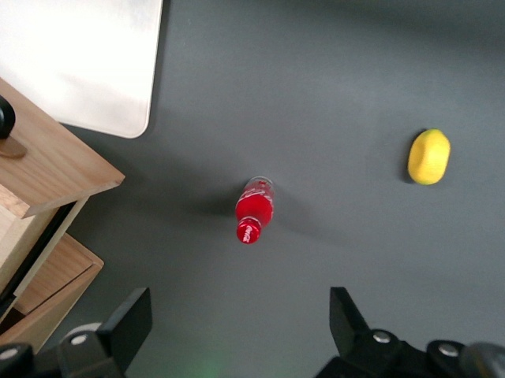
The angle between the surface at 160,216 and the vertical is 90°.
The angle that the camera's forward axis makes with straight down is 16°.
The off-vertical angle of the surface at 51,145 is 6°.
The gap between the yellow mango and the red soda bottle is 21.3 cm.
